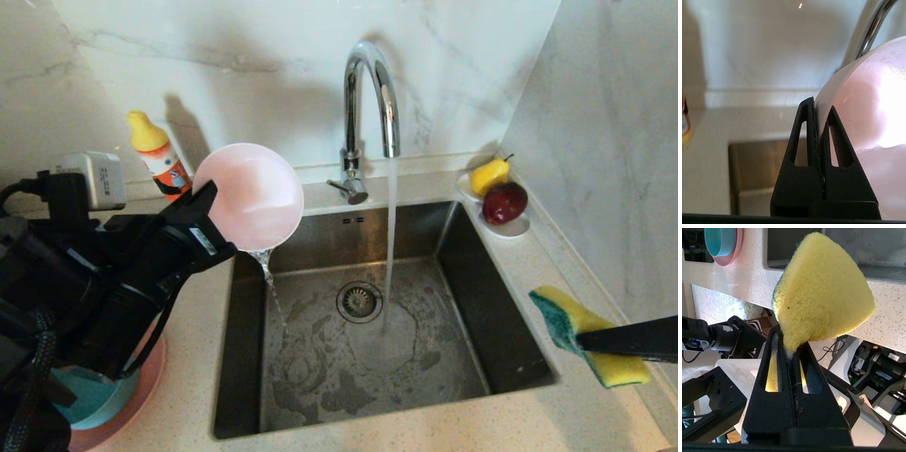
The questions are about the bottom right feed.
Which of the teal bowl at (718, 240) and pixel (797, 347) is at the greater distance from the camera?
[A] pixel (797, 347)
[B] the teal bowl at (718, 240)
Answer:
B
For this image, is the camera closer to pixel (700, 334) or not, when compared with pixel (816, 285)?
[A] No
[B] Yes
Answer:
A
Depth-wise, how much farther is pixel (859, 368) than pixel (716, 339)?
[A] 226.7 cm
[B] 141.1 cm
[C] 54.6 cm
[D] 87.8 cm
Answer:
C
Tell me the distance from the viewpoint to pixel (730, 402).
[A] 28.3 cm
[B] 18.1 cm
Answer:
A
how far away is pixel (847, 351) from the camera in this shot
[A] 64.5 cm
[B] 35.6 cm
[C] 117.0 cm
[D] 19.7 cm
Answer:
C
